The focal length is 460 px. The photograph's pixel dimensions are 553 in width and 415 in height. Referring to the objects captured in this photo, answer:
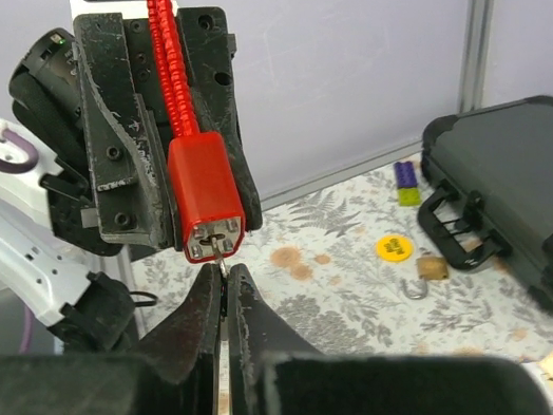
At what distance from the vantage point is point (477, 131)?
0.695m

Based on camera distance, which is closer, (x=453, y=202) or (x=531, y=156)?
(x=531, y=156)

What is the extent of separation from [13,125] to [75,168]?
0.298 ft

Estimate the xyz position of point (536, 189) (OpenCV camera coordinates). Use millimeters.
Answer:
(309, -21, 579)

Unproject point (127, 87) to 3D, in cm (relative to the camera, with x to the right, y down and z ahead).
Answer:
(-6.2, -5.0, 18.3)

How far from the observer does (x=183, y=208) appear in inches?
5.23

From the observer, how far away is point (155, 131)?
165mm

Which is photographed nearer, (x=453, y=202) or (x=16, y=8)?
(x=16, y=8)

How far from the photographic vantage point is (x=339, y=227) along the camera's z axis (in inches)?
28.50

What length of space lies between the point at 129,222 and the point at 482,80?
2.941 feet

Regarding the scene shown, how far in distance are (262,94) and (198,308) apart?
718 millimetres

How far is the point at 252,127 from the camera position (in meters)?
0.813

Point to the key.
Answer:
(224, 271)

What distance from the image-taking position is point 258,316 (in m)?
0.097

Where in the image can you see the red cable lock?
(204, 196)

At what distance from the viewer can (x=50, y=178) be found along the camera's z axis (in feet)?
1.043

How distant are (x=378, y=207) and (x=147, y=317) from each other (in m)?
0.397

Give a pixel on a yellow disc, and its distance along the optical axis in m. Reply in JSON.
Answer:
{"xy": [394, 246], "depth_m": 0.676}

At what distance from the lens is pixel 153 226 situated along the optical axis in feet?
0.460

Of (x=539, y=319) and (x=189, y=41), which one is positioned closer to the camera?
(x=189, y=41)

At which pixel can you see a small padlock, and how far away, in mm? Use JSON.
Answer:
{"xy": [431, 268], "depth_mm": 623}
